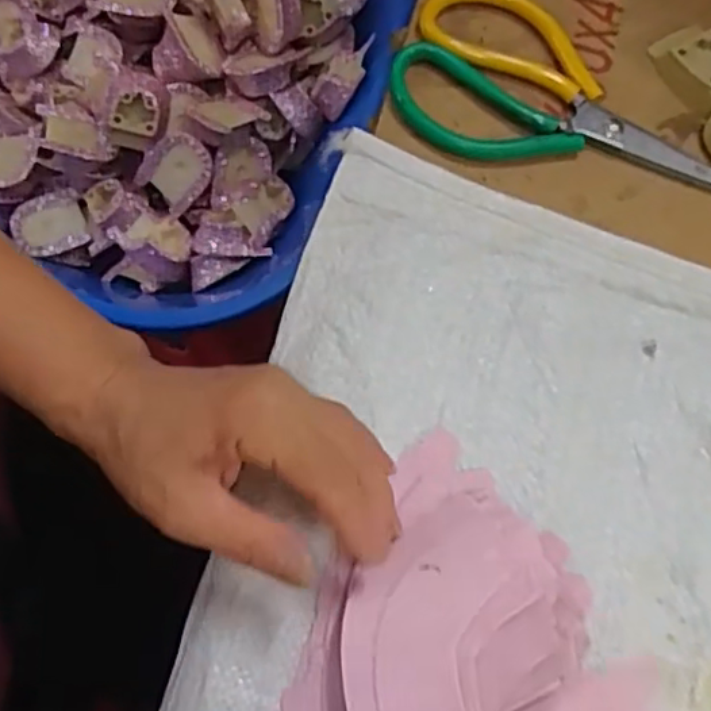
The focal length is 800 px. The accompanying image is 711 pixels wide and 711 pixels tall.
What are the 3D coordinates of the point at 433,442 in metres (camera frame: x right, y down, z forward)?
(0.037, 0.041, 0.387)

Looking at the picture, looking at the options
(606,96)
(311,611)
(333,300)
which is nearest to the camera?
(311,611)

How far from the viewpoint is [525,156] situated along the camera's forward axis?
42.9cm

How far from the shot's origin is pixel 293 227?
53.7 centimetres

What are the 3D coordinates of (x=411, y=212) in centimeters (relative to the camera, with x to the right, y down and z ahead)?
(2.9, -7.4, 41.3)

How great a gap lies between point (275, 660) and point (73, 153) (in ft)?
1.171

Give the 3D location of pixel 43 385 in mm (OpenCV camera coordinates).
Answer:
(-128, 12, 325)

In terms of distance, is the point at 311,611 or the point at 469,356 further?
the point at 469,356

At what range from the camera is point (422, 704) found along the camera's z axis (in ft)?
1.070

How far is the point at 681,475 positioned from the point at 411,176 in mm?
198

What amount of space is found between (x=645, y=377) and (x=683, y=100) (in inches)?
6.44

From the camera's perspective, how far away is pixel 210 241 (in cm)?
53.6

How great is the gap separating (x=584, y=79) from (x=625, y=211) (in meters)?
0.077

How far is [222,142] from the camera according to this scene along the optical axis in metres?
0.541

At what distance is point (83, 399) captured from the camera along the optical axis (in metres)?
0.324

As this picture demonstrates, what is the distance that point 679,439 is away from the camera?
1.315ft

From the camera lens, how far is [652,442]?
0.400m

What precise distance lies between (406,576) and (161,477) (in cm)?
11.6

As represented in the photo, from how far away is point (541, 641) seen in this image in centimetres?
34.0

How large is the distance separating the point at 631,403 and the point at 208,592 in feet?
0.730

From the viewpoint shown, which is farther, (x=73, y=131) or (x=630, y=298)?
(x=73, y=131)

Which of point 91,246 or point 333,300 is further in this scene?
point 91,246

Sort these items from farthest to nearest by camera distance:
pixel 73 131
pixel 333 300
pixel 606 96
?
pixel 73 131 > pixel 606 96 > pixel 333 300
